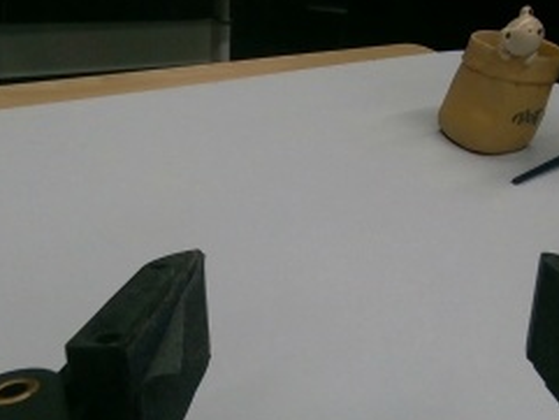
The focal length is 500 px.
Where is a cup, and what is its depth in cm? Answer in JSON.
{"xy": [502, 89], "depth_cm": 37.0}
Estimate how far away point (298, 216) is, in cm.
29.9
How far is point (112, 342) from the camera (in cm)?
6.7
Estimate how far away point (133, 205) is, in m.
0.283
